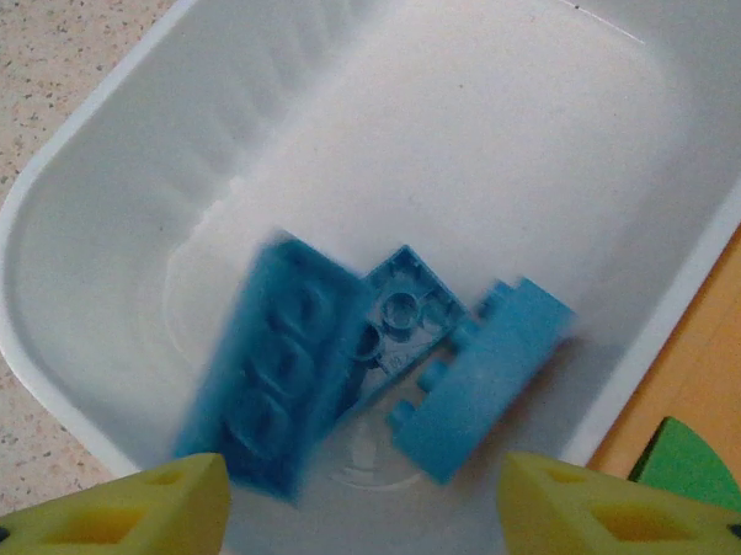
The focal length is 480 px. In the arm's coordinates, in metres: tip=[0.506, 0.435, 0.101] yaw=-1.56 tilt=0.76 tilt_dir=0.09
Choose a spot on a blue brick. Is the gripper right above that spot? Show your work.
Blue brick: pixel (270, 396)
Spot straight below the gripper: (378, 463)
Offset right in the picture ~ -0.026 m
Offset up in the picture ~ 0.018 m
Picture right, in the arm's axes = (cos(yaw), sin(yaw)) = (cos(-1.56), sin(-1.56)) = (0.011, -1.000)
Picture up, in the arm's axes = (-sin(yaw), cos(yaw)) = (1.000, 0.011)
Move = offset right * picture right + offset up * picture up = -0.026 * (0.011, -1.000) + 0.018 * (1.000, 0.011) = (0.018, 0.026) m
Target = tip + move = (0.506, 0.435) + (0.018, 0.026) = (0.524, 0.461) m
Distance to move = sqrt(0.018**2 + 0.026**2) = 0.032 m
Lined up (within 0.02 m)? 0.032 >= 0.02, so no
